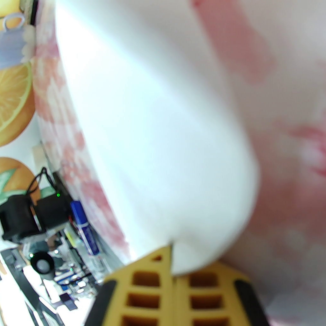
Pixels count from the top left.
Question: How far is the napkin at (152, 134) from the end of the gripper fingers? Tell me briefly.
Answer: Something like 2in.

